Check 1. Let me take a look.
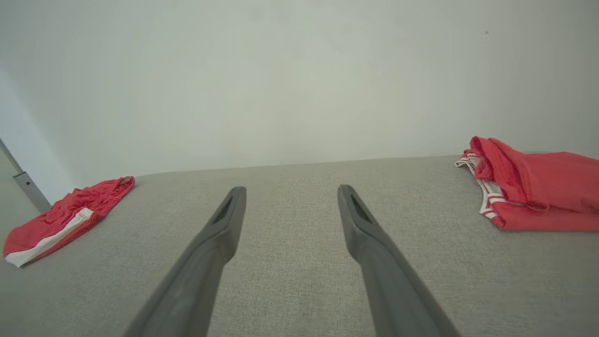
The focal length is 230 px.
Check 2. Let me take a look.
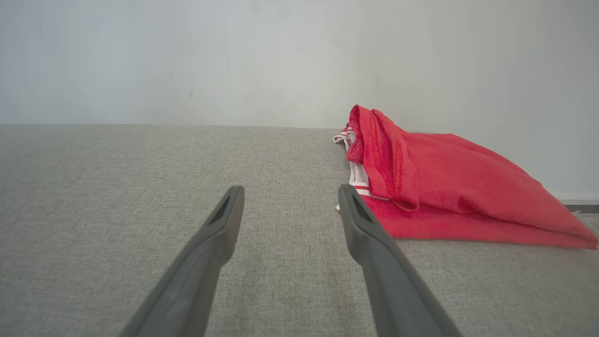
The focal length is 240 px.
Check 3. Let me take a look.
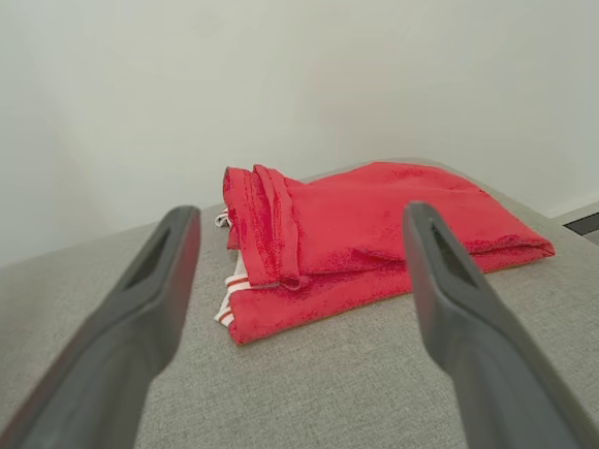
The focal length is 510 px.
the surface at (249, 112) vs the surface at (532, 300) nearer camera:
surface at (532, 300)
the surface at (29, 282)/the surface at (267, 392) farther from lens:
surface at (29, 282)
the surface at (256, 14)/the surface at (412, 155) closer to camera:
surface at (256, 14)
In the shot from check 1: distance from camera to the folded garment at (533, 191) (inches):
9.4
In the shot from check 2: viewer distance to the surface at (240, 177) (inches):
8.7
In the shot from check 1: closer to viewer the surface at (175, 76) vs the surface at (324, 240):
surface at (324, 240)
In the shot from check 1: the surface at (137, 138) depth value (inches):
30.2
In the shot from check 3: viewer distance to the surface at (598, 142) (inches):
31.4
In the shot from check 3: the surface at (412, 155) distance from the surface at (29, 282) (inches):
19.9
